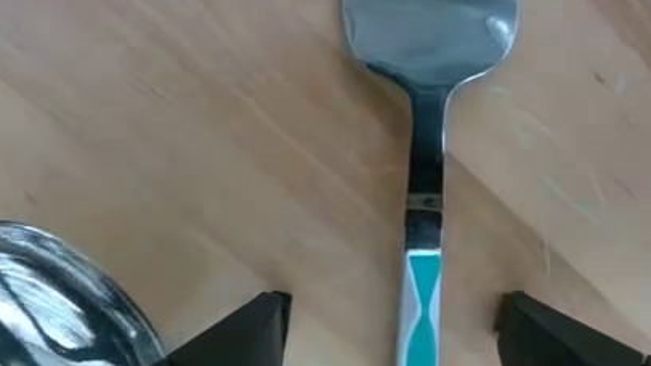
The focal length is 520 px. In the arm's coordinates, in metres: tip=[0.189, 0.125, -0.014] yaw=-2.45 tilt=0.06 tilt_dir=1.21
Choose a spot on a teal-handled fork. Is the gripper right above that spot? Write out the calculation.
Teal-handled fork: pixel (422, 265)
Where the gripper would land: (406, 322)
Offset right in the image ~ 0.002 m
Offset up in the image ~ 0.015 m
Image right, in the arm's axes = (cos(yaw), sin(yaw)) = (cos(-2.45), sin(-2.45)) = (-0.770, -0.638)
Image up, in the arm's axes = (-sin(yaw), cos(yaw)) = (0.638, -0.770)
Move = offset right * image right + offset up * image up = 0.002 * (-0.770, -0.638) + 0.015 * (0.638, -0.770) = (0.008, -0.013) m
New position = tip + move = (0.189, 0.125) + (0.008, -0.013) = (0.197, 0.112) m
Length of the move = sqrt(0.008**2 + (-0.013)**2) = 0.015 m
Lined up (within 0.02 m)? 0.015 < 0.02, so yes
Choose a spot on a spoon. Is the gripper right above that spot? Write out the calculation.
Spoon: pixel (45, 305)
Where the gripper would land: (406, 322)
Offset right in the image ~ -0.075 m
Offset up in the image ~ 0.004 m
Image right, in the arm's axes = (cos(yaw), sin(yaw)) = (cos(-2.45), sin(-2.45)) = (-0.770, -0.638)
Image up, in the arm's axes = (-sin(yaw), cos(yaw)) = (0.638, -0.770)
Move = offset right * image right + offset up * image up = -0.075 * (-0.770, -0.638) + 0.004 * (0.638, -0.770) = (0.060, 0.045) m
New position = tip + move = (0.189, 0.125) + (0.060, 0.045) = (0.249, 0.170) m
Length of the move = sqrt(0.060**2 + 0.045**2) = 0.075 m
Lined up (within 0.02 m)? 0.075 >= 0.02, so no
